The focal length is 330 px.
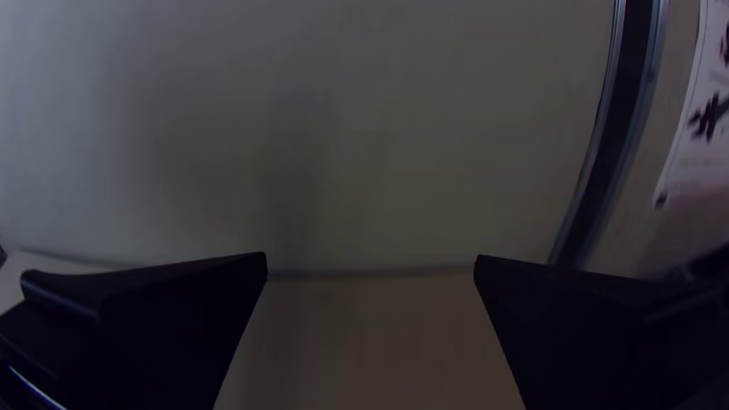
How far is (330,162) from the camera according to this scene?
0.43 meters

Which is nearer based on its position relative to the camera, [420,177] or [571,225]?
[420,177]

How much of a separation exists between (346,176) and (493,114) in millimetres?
210

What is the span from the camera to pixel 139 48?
1.059ft

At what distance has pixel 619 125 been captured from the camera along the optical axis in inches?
15.58

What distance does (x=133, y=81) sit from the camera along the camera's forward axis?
34.7 centimetres

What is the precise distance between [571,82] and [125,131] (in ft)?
2.09

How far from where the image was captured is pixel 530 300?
74 millimetres

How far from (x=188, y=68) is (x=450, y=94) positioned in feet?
1.08

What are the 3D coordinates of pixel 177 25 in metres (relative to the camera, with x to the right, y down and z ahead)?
(-0.231, -0.213, 0.313)

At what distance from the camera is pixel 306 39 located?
336 millimetres

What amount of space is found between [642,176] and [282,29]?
0.62 m

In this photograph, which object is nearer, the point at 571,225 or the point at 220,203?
the point at 220,203

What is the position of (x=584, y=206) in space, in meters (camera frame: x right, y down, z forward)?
(0.382, 0.011, 0.485)

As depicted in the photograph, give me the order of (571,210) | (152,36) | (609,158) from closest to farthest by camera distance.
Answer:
(152,36) < (609,158) < (571,210)

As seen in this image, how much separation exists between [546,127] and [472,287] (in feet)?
0.89

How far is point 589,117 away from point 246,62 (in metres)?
0.48

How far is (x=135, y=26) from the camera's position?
1.000 feet

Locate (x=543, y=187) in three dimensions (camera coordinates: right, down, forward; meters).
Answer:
(0.277, -0.023, 0.462)

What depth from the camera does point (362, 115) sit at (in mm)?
392

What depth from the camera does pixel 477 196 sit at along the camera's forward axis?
0.47m

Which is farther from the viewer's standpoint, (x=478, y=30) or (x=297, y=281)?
(x=297, y=281)

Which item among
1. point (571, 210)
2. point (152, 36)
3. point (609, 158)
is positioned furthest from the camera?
point (571, 210)
